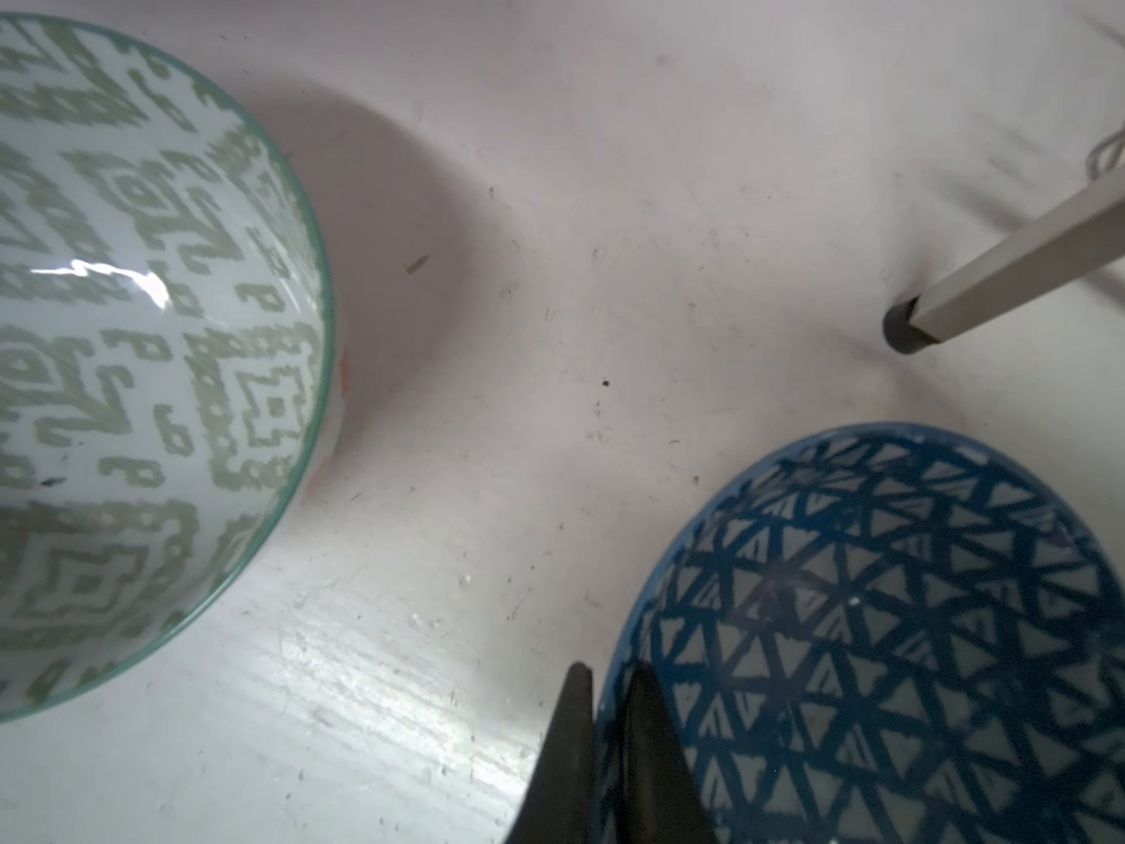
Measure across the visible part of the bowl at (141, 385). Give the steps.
Actual size ≈ 10.5 cm
Opposite edges: (140, 43), (140, 658)
Size in the image = 658 - 43 = 615 px
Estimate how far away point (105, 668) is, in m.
0.078
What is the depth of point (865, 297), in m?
0.158
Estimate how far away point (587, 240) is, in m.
0.151
